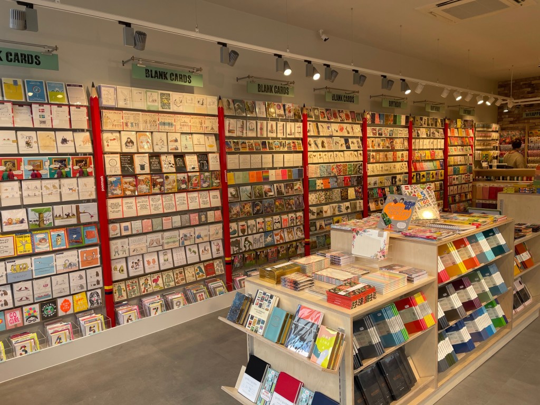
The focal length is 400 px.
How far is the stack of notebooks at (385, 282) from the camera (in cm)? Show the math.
Endpoints: (359, 278), (407, 284)
Real span ≈ 33.3 cm
Span in the image = sqrt((407 - 359)^2 + (284 - 278)^2) = 48 px
Depth = focal length * real span / span in the image = 400 * 33.3 / 48 = 277.5 cm
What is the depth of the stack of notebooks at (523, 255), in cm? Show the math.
Endpoints: (516, 244), (527, 269)
Real span ≈ 30.6 cm
Span in the image = sqrt((527 - 516)^2 + (269 - 244)^2) = 27 px
Depth = focal length * real span / span in the image = 400 * 30.6 / 27 = 453.3 cm
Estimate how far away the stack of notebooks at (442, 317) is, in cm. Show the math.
Endpoints: (437, 302), (441, 330)
Real span ≈ 22.0 cm
Span in the image = sqrt((441 - 437)^2 + (330 - 302)^2) = 28 px
Depth = focal length * real span / span in the image = 400 * 22.0 / 28 = 314.3 cm
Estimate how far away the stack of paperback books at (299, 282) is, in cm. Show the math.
Endpoints: (281, 276), (311, 286)
Real span ≈ 22.1 cm
Span in the image = sqrt((311 - 281)^2 + (286 - 276)^2) = 32 px
Depth = focal length * real span / span in the image = 400 * 22.1 / 32 = 276.2 cm
